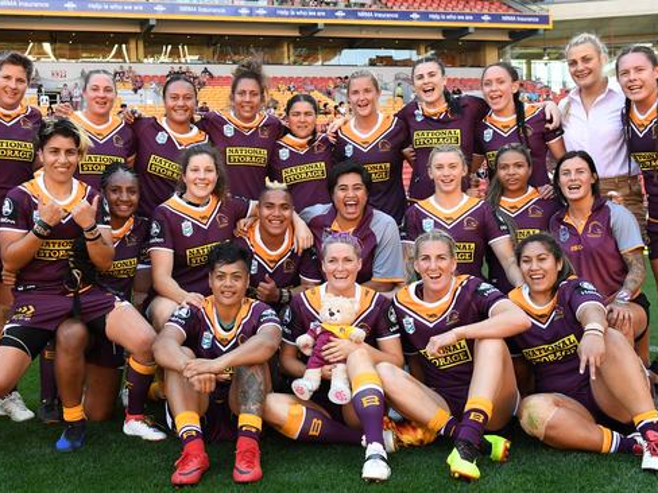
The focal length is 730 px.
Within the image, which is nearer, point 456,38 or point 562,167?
point 562,167

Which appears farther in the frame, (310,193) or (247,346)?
(310,193)

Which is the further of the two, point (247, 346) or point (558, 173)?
point (558, 173)

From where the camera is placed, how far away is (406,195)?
16.6ft

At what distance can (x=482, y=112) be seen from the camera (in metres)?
4.60

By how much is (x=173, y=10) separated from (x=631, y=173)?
26227mm

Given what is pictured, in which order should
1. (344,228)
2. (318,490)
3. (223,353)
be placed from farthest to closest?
(344,228), (223,353), (318,490)

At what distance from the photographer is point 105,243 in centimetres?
328

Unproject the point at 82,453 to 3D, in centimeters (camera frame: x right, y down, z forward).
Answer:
(-112, 95, 329)

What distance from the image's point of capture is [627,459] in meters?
2.97

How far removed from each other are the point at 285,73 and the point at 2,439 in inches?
1097

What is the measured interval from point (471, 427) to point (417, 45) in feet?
103

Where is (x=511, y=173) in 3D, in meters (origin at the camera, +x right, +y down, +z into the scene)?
(0.97, -0.39, 3.97)

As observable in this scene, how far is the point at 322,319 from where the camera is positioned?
324 centimetres

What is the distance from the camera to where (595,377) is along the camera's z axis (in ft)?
10.2

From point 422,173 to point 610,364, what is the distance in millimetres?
1869

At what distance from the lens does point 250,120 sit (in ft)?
15.4

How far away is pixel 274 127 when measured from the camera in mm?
4707

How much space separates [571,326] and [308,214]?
169 centimetres

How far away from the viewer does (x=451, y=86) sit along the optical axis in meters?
29.9

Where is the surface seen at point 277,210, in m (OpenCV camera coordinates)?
(-0.28, -0.19, 3.88)

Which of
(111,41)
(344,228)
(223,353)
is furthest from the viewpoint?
(111,41)

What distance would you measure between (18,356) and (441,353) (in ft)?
6.24
